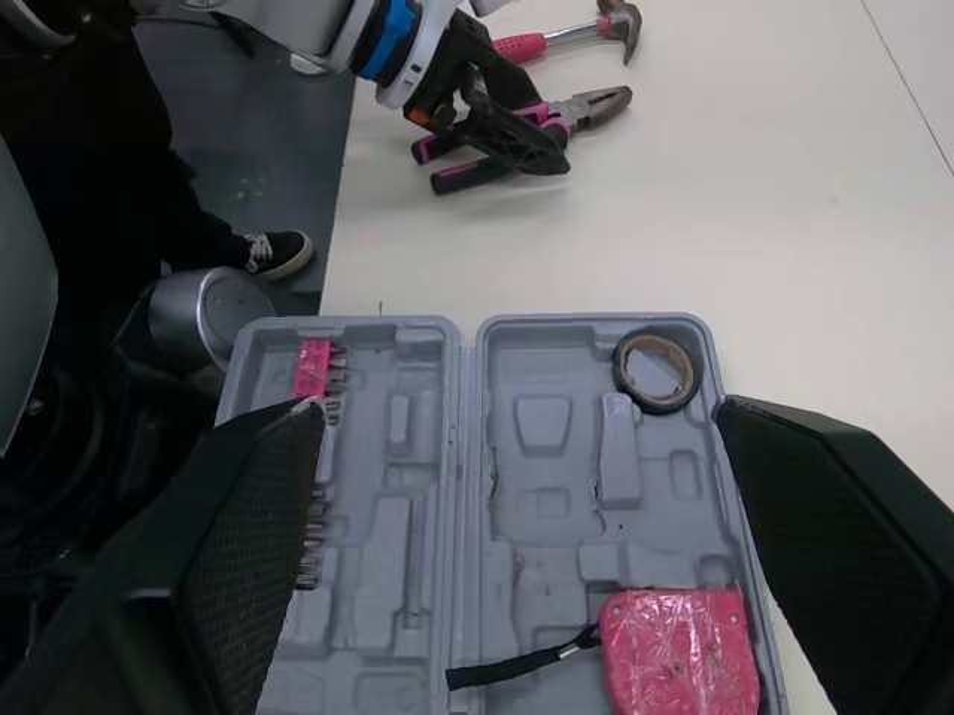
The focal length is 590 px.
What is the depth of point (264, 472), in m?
0.075
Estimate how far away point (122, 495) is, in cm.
34.6
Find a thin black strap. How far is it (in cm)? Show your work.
Position in the image: (471, 677)
Opposite edges: (447, 684), (597, 637)
Apparent size = sqrt((597 - 447)^2 + (684 - 637)^2) = 157 px
True size ≈ 6.2 cm
Distance from the camera = focal length * true size / apparent size = 590 * 6.2 / 157 = 23.3 cm
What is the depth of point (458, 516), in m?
0.254
